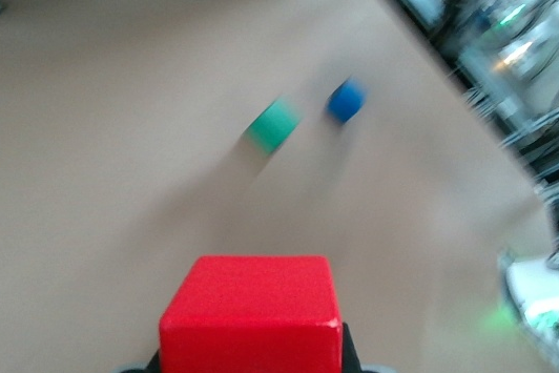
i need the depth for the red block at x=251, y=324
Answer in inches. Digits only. 4.3
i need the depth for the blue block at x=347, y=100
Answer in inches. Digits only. 29.6
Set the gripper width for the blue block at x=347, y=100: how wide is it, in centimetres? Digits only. 7.3
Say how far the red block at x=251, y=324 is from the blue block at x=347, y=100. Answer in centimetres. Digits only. 68.4
